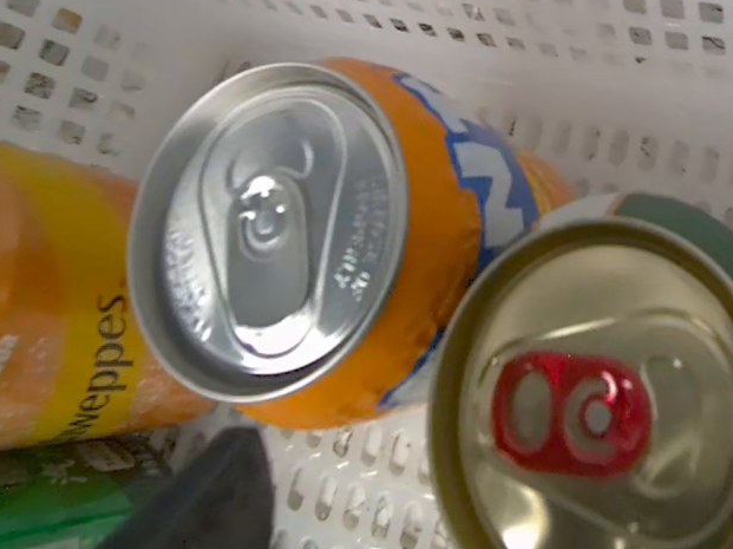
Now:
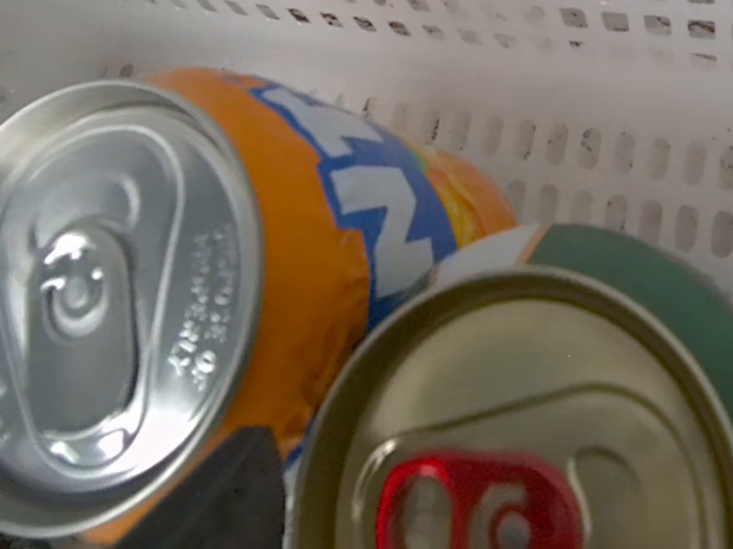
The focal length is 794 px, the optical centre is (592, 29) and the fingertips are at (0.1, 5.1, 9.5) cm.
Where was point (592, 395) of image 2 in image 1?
[660, 318]
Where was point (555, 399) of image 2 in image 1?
[631, 320]
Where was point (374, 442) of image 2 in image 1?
[490, 347]
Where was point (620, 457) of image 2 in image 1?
[681, 363]
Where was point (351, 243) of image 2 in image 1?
[468, 201]
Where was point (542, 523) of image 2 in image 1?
[620, 408]
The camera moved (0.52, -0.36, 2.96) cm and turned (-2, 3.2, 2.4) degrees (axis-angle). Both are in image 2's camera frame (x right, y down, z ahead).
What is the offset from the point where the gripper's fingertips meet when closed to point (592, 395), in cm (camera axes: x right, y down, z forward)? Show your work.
Match in image 1: (660, 318)
Lens distortion: small
Corrected for the turn = (660, 318) rotated by (2, -3.2, -2.4) degrees = (626, 284)
Parallax in y = 284 - 395 = -111 px
Pixels from centre = 284 - 29 = 255 px
Depth = (focal length × move down - pixels from centre × move ahead) / parallax = (794 × (-0.36) - 255 × 2.96) / (-111) = (-285.84 - 754.8) / (-111) = -1040.64 / (-111) = 9.4 cm
Right of the camera ≈ 0.0 cm
Down from the camera ≈ 4.0 cm
Offset = (right, down, depth) - fingertips = (0.0, 4.0, 9.4) - (0.1, 5.1, 9.5) = (-0.1, -1.1, -0.1) cm
Between the fingers? yes
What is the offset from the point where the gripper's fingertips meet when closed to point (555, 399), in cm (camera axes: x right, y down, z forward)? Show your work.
Match in image 1: (631, 320)
Lens distortion: small
Corrected for the turn = (631, 320) rotated by (2, -3.2, -2.4) degrees = (598, 288)
Parallax in y = 288 - 399 = -111 px
Pixels from centre = 288 - 29 = 259 px
Depth = (focal length × move down - pixels from centre × move ahead) / parallax = (794 × (-0.36) - 259 × 2.96) / (-111) = (-285.84 - 766.64) / (-111) = -1052.48 / (-111) = 9.5 cm
Right of the camera ≈ -0.5 cm
Down from the camera ≈ 4.1 cm
Offset = (right, down, depth) - fingertips = (-0.5, 4.1, 9.5) - (0.1, 5.1, 9.5) = (-0.6, -1.0, 0.0) cm
Between the fingers? yes
